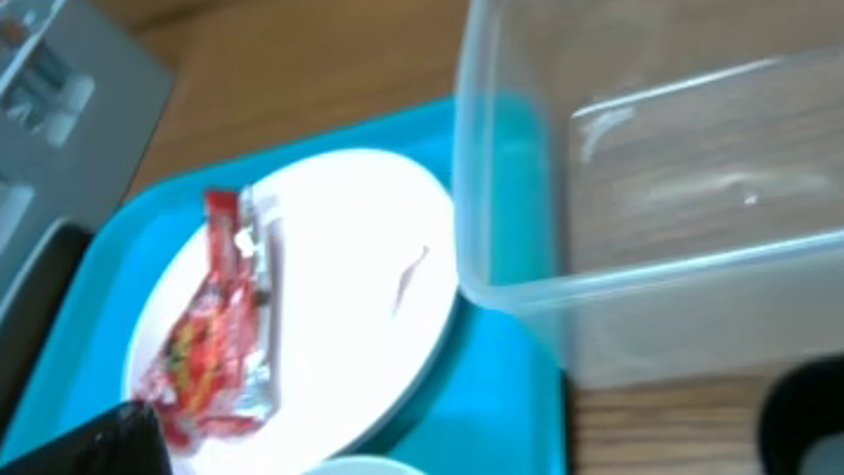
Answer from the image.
**Question:** Report fingertip-to-dish at (355, 206) range.
1: 21 inches 2: 14 inches
**Answer:** 2

**Question:** How far is the teal tray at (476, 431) from where the fingertips are?
1: 4 inches 2: 9 inches 3: 20 inches
**Answer:** 2

